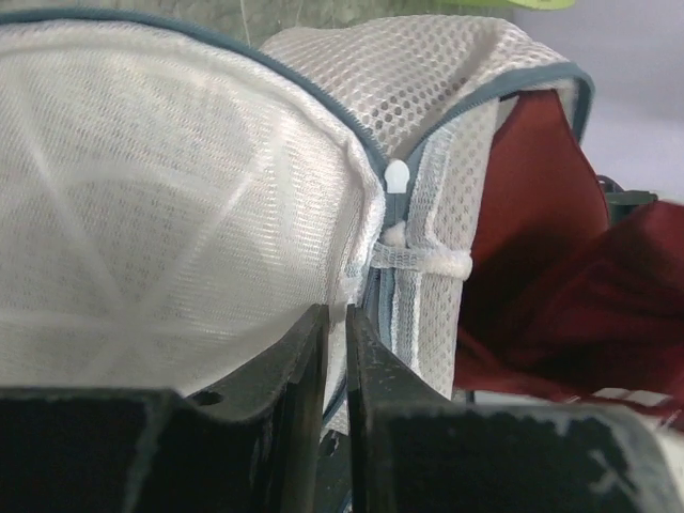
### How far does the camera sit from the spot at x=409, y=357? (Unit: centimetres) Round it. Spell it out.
Fourteen centimetres.

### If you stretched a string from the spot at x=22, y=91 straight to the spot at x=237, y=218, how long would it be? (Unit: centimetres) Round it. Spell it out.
Seven centimetres.

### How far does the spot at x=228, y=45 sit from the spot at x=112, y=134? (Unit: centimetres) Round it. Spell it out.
Four centimetres.

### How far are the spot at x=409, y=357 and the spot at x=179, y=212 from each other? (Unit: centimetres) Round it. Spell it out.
Eight centimetres.

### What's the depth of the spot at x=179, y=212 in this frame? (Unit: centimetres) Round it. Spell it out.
Thirteen centimetres.

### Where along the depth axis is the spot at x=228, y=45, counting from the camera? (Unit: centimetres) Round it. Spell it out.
Twelve centimetres.

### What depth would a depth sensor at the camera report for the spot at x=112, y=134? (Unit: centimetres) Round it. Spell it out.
Thirteen centimetres.

